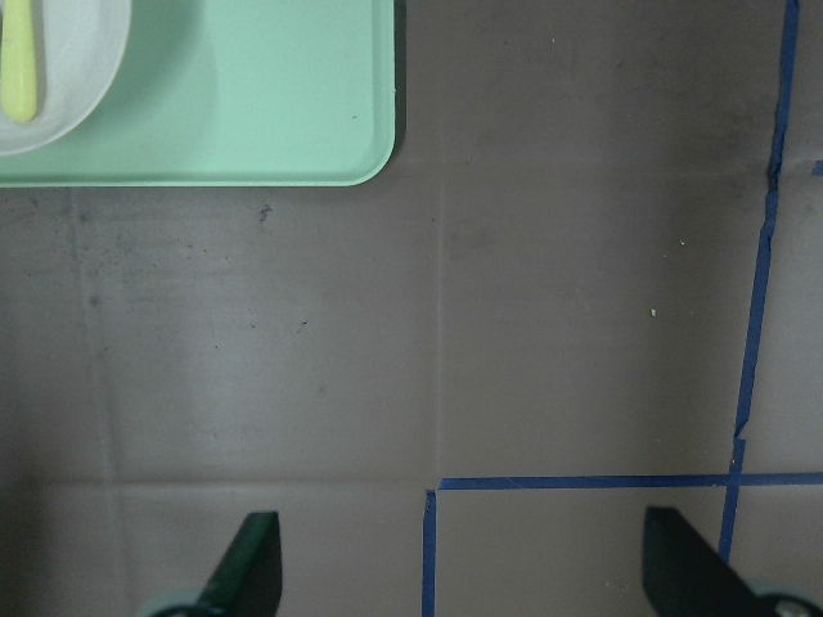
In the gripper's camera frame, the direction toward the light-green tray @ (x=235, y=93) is up.
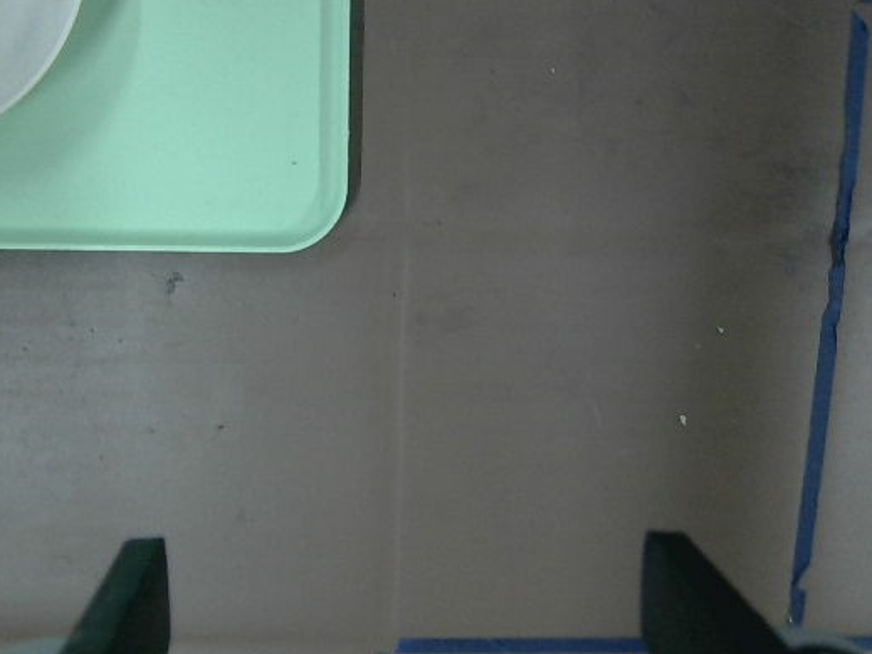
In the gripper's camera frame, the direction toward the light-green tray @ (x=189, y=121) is up.
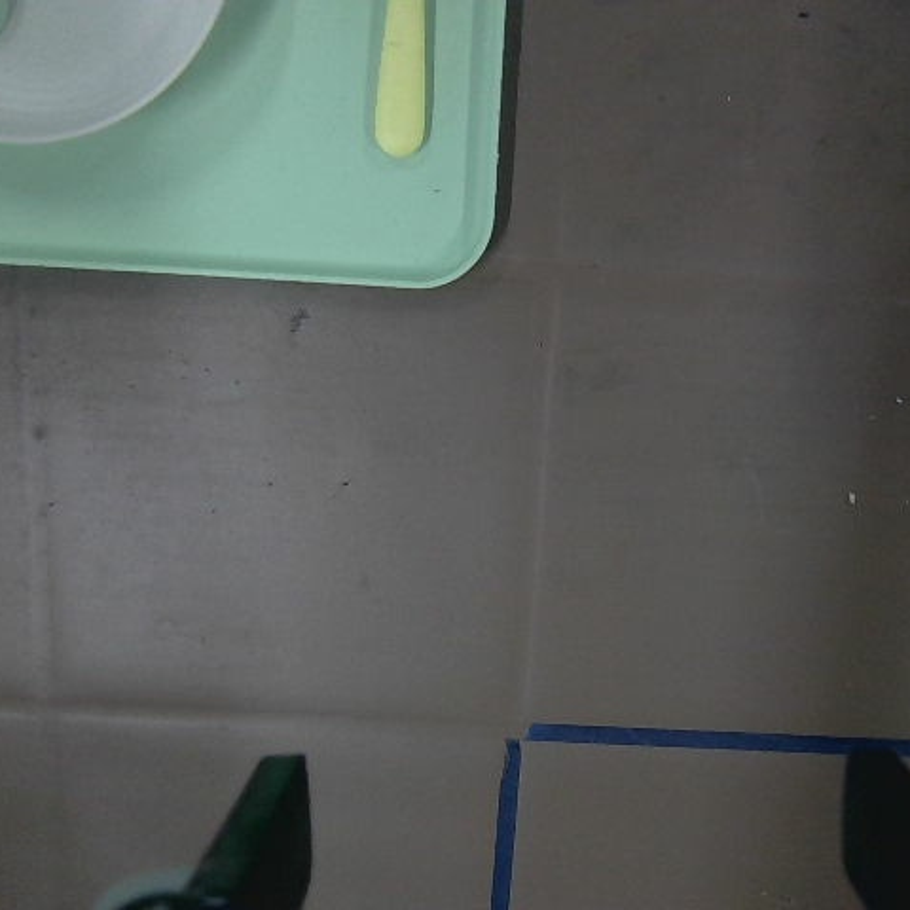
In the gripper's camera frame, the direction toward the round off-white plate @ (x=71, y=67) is up.
